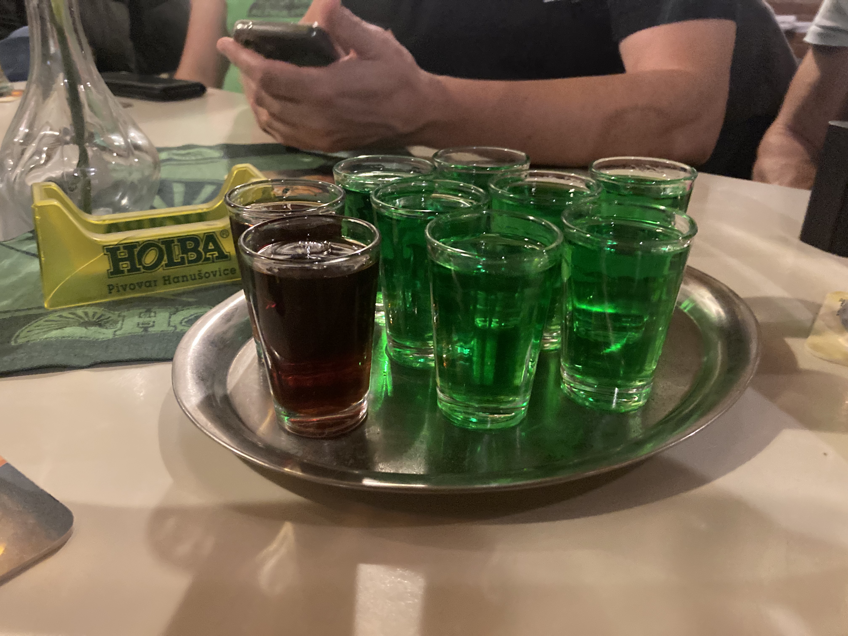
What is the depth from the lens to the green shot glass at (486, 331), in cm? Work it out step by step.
Edges: (494, 209), (493, 428)
Real size across the line of sight ~ 7.6 cm
Size in pixels = sqrt((494 - 493)**2 + (428 - 209)**2) = 219 px
Focal length ~ 690 px
Distance from the camera = focal length * real size / size in pixels = 690 * 7.6 / 219 = 23.9 cm
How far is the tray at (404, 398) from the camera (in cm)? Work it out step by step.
Edges: (177, 402), (756, 365)
Real size across the line of sight ~ 24.6 cm
Size in pixels = sqrt((756 - 177)**2 + (402 - 365)**2) = 580 px
Distance from the camera = focal length * real size / size in pixels = 690 * 24.6 / 580 = 29.3 cm
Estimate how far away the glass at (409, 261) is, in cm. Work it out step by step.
Edges: (451, 179), (391, 358)
Real size across the line of sight ~ 7.6 cm
Size in pixels = sqrt((451 - 391)**2 + (358 - 179)**2) = 189 px
Distance from the camera = focal length * real size / size in pixels = 690 * 7.6 / 189 = 27.7 cm
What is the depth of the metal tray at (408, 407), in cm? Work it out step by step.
Edges: (178, 403), (755, 370)
Real size across the line of sight ~ 24.4 cm
Size in pixels = sqrt((755 - 178)**2 + (403 - 370)**2) = 578 px
Distance from the camera = focal length * real size / size in pixels = 690 * 24.4 / 578 = 29.1 cm
